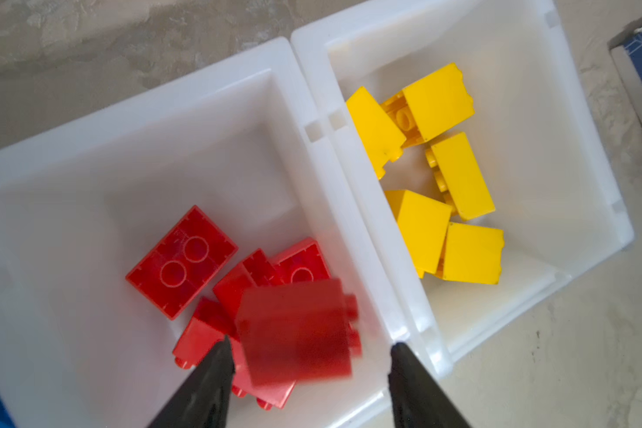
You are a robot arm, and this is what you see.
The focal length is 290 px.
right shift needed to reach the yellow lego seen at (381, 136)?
Yep.
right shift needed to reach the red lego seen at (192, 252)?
Nope.
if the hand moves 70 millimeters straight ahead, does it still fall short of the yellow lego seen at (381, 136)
Yep.
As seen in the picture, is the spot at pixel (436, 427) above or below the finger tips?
Below.
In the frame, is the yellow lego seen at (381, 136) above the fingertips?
Yep.
